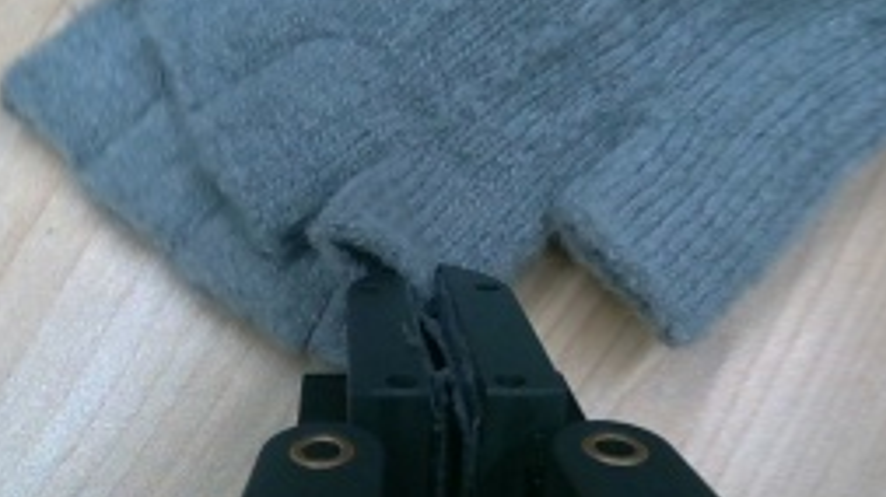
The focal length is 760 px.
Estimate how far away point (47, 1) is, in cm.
14.1
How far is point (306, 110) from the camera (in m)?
0.119
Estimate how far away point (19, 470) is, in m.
0.116
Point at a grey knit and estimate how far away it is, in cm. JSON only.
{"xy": [425, 96], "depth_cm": 12.3}
